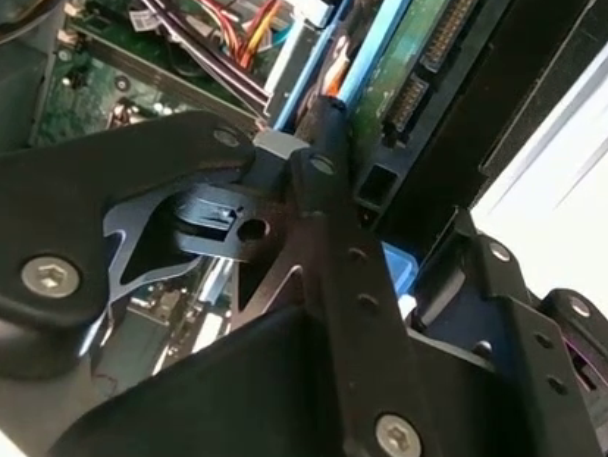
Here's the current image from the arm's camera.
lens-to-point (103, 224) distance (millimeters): 82
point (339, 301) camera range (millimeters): 82
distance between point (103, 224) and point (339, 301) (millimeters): 34
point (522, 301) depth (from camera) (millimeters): 109
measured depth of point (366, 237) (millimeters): 98
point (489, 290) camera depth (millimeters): 108
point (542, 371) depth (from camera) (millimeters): 85
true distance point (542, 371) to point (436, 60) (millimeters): 64
